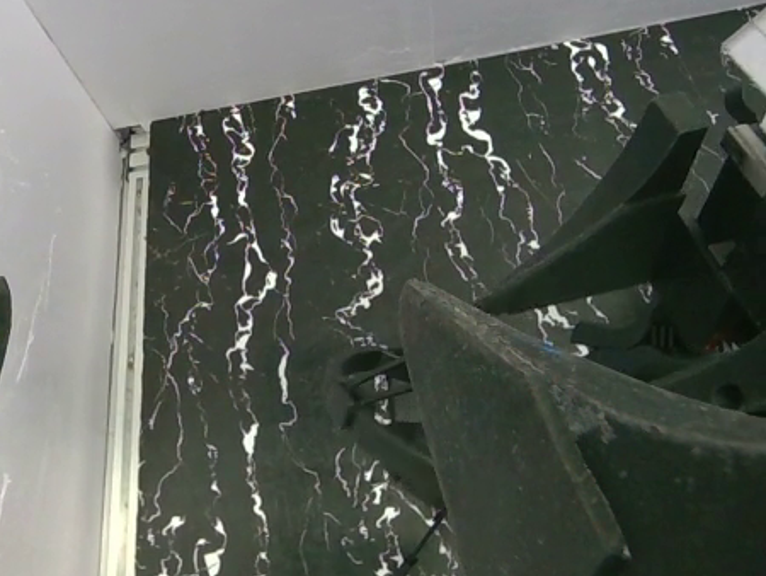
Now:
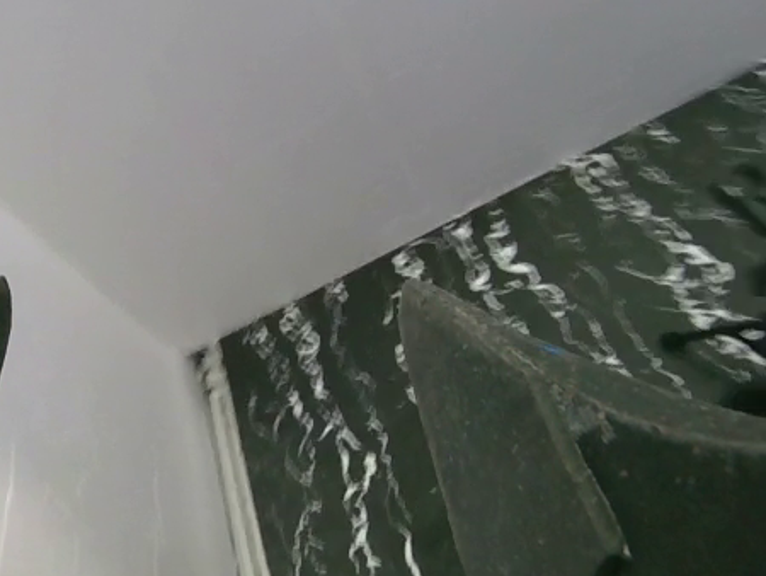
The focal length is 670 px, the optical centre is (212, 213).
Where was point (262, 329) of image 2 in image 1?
[199, 123]
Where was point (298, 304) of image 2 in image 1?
[246, 107]
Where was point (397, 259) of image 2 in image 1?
[362, 92]
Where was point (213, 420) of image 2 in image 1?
[126, 199]
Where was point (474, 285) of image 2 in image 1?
[430, 138]
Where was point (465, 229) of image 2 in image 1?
[438, 81]
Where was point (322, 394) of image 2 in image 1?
[244, 202]
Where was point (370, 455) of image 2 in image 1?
[273, 272]
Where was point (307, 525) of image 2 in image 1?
[193, 318]
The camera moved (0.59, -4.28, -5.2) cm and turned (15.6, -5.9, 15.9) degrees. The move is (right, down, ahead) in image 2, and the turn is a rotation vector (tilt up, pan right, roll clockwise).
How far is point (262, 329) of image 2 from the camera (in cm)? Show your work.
Match in image 1: (199, 123)
Lens distortion: small
Corrected for the turn = (199, 123) rotated by (-15.6, 5.9, -15.9) degrees = (269, 302)
Disparity in y = 302 − 329 = -27 px
Pixels from centre = 302 − 213 = 89 px
Depth = (focal length × move down − pixels from centre × move ahead) / disparity = (670 × (-4.28) − 89 × (-5.2)) / (-27) = (-2867.6 − (-462.8)) / (-27) = -2404.8 / (-27) = 89.1 cm
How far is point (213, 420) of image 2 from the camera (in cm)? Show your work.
Match in image 1: (126, 199)
Lens distortion: small
Corrected for the turn = (126, 199) rotated by (-15.6, 5.9, -15.9) degrees = (218, 398)
Disparity in y = 398 − 420 = -22 px
Pixels from centre = 398 − 213 = 185 px
Depth = (focal length × move down − pixels from centre × move ahead) / disparity = (670 × (-4.28) − 185 × (-5.2)) / (-22) = (-2867.6 − (-962)) / (-22) = -1905.6 / (-22) = 86.6 cm
